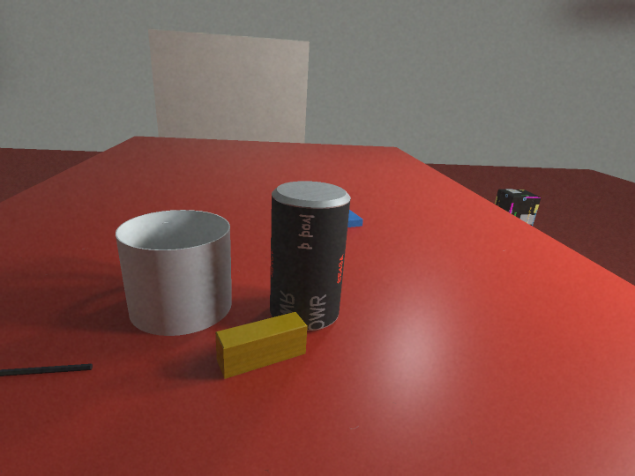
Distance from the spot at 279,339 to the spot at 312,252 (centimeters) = 7 centimetres
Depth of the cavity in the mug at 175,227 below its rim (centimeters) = 8 centimetres
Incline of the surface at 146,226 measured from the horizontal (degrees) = 90°
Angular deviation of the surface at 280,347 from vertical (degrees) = 0°
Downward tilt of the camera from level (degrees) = 23°
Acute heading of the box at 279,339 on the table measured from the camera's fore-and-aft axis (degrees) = 60°
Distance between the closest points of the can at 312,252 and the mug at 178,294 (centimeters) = 4 centimetres
